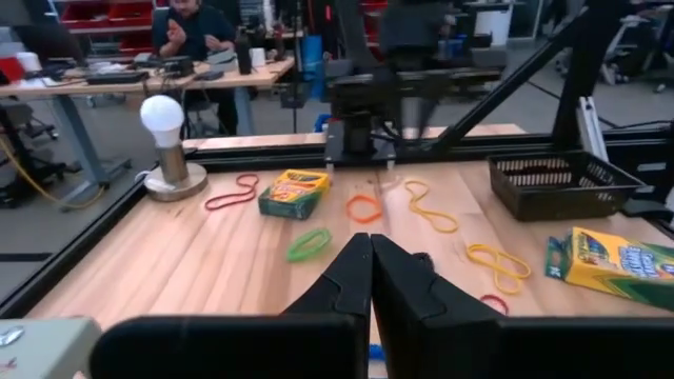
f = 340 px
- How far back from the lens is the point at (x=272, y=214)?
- Depth: 492 mm.
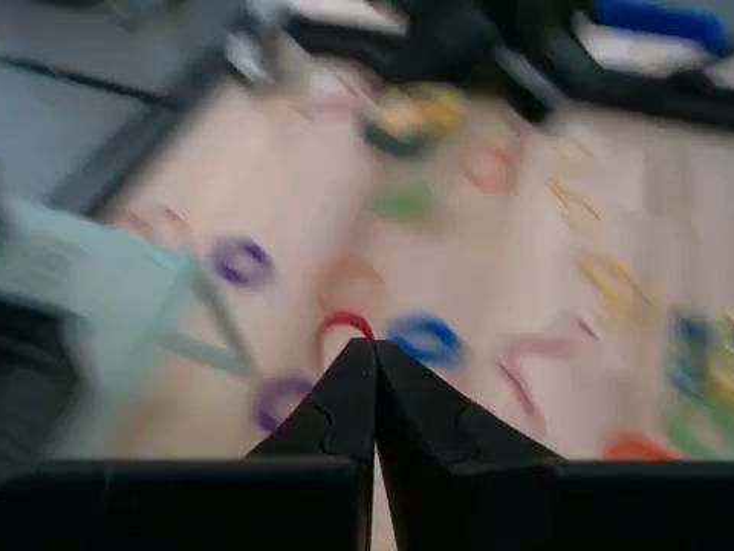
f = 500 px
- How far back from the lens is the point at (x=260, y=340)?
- Depth: 428 mm.
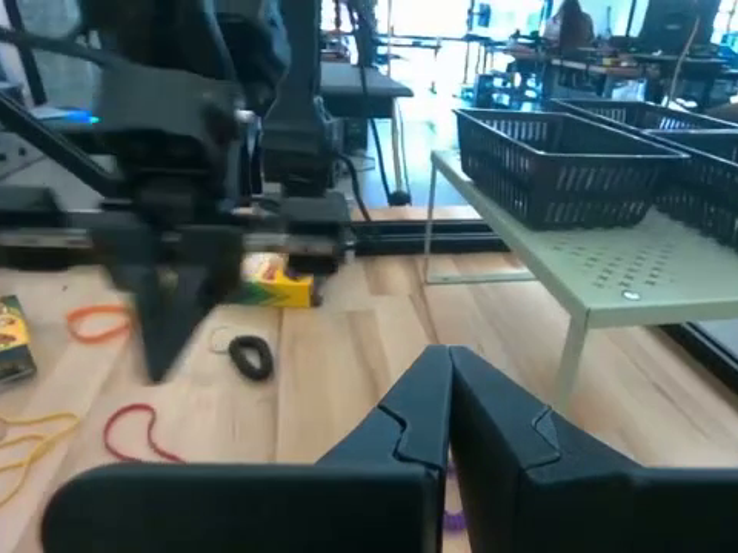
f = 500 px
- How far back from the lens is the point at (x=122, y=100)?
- Depth: 229 mm.
